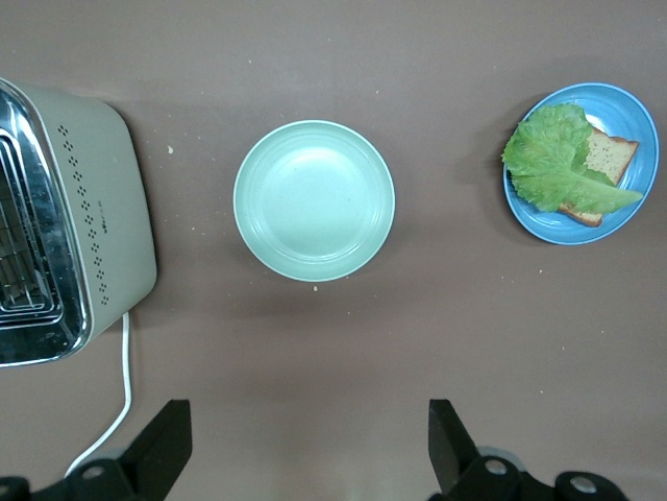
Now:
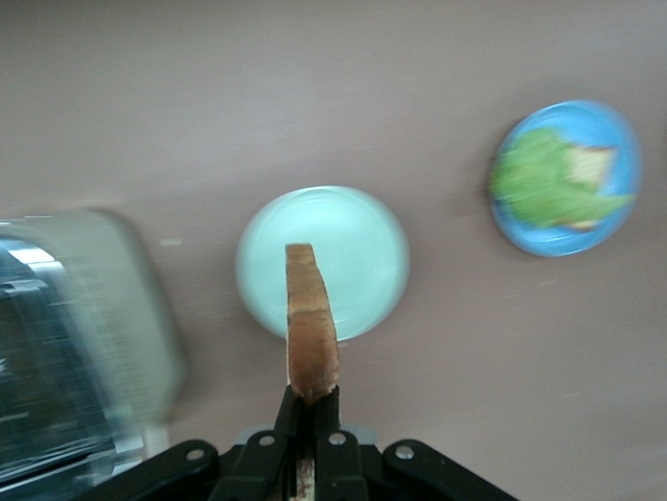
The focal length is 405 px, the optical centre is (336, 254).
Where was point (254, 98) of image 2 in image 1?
[279, 19]
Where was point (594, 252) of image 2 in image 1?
[596, 249]
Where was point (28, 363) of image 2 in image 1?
[6, 221]
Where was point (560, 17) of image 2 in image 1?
out of view
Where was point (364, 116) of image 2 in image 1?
[386, 59]
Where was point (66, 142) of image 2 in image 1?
[86, 28]
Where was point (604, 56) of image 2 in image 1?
[655, 43]
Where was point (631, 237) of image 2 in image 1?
[638, 242]
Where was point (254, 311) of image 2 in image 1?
[241, 236]
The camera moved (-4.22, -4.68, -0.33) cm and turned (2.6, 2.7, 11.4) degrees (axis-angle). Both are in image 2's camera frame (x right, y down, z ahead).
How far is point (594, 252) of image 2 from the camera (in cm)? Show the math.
Same point in image 1: (596, 249)
Lens distortion: small
With the camera's turn undone = (596, 249) rotated by (-2.6, -2.7, -11.4) degrees = (565, 219)
Disparity in y = 219 − 252 = -33 px
Pixels from centre = 219 − 254 = -35 px
Depth = (focal length × move down − pixels from centre × move ahead) / disparity = (405 × (-4.68) − (-35) × (-0.33)) / (-33) = (-1895.4 − 11.55) / (-33) = -1906.95 / (-33) = 57.8 cm
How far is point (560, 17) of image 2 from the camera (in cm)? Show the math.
Same point in image 1: out of view, so can't triangulate
Estimated depth ≈ 51.0 cm
